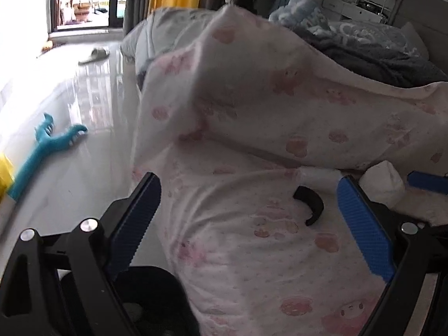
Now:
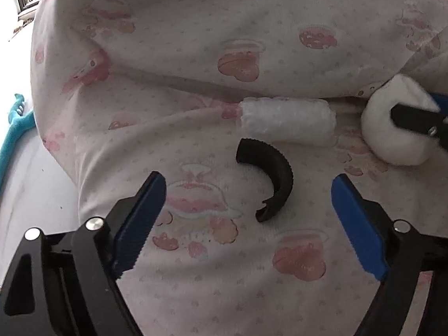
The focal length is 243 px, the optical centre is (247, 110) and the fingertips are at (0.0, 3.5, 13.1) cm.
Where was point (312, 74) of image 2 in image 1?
[333, 155]
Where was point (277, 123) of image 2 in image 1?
[316, 180]
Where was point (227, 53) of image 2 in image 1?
[291, 140]
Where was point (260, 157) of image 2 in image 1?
[305, 196]
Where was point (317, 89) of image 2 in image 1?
[335, 163]
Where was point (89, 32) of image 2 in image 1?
[206, 111]
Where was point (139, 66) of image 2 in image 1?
[234, 138]
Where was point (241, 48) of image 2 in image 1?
[298, 139]
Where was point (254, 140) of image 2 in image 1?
[305, 187]
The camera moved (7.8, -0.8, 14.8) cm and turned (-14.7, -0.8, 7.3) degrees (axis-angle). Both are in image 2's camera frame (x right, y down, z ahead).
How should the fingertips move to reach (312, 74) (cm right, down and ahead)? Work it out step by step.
Same point in image 1: (333, 155)
Lens distortion: too large to triangulate
Estimated depth: about 17.5 cm
Right of the camera: about 4.8 cm
Down from the camera: about -2.7 cm
Offset = (right, down, depth) - fingertips = (4.8, -2.7, 17.5) - (0.0, 3.5, 13.1) = (4.8, -6.2, 4.4) cm
Would the fingertips close on that exact spot? no
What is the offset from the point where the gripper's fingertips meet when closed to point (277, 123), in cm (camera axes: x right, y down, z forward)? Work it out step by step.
Same point in image 1: (316, 180)
Lens distortion: too large to triangulate
Estimated depth: about 14.9 cm
Right of the camera = (x - centre x) * depth / focal length = (277 - 247) * 14.9 / 243 = 1.8 cm
Down from the camera = (y - centre y) * depth / focal length = (123 - 110) * 14.9 / 243 = 0.8 cm
Offset = (right, down, depth) - fingertips = (1.8, 0.8, 14.9) - (0.0, 3.5, 13.1) = (1.8, -2.7, 1.8) cm
Would the fingertips close on that exact spot? no
